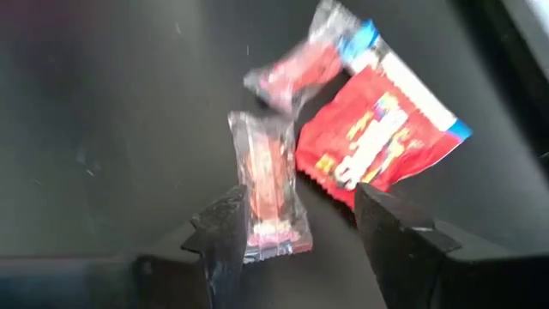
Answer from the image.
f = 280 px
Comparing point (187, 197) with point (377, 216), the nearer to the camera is point (377, 216).
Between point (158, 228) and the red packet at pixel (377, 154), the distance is 12.2 cm.
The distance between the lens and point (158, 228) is 14.4 cm.
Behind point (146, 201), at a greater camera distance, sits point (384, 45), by 3.9 cm.
